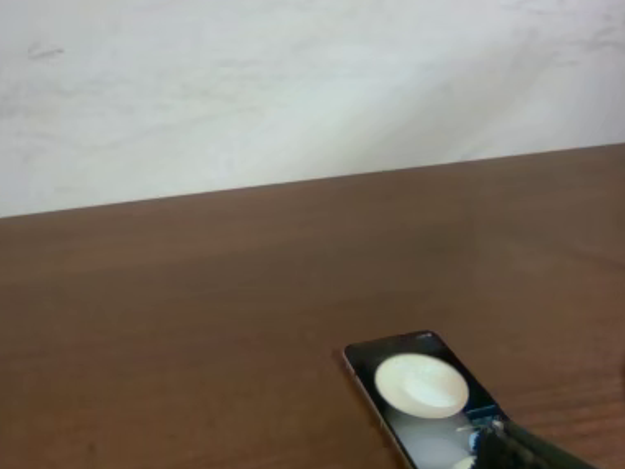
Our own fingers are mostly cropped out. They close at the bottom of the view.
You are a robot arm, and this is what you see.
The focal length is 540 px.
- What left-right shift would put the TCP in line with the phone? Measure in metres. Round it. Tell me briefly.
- Something like 0.12 m right.
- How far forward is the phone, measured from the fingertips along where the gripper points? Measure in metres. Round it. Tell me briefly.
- Something like 0.18 m.
